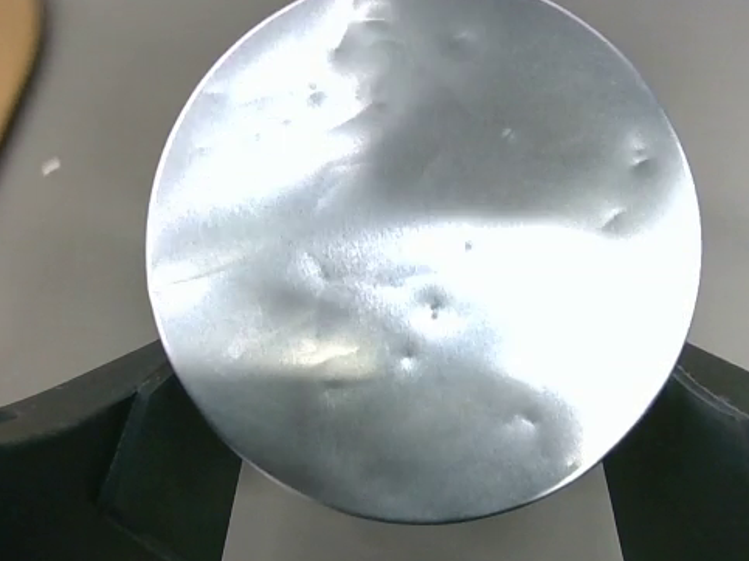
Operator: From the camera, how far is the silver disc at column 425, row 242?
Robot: 8.8 cm
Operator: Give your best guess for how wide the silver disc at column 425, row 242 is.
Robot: 8.2 cm
